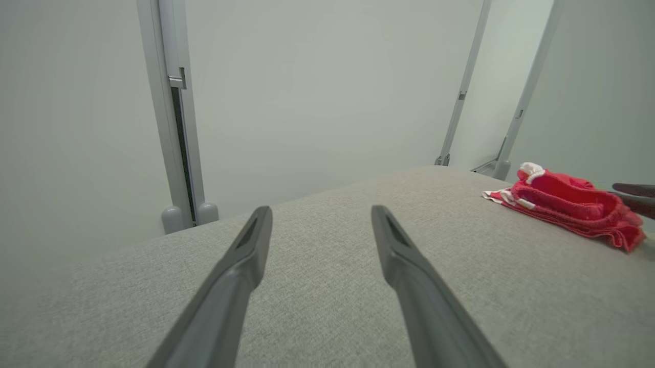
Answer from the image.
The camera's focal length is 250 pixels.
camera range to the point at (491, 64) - 1072 millimetres
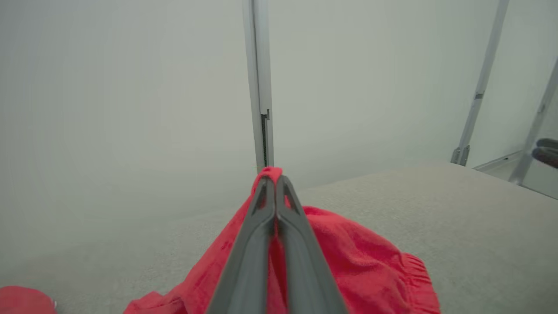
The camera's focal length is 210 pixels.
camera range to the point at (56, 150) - 543 millimetres
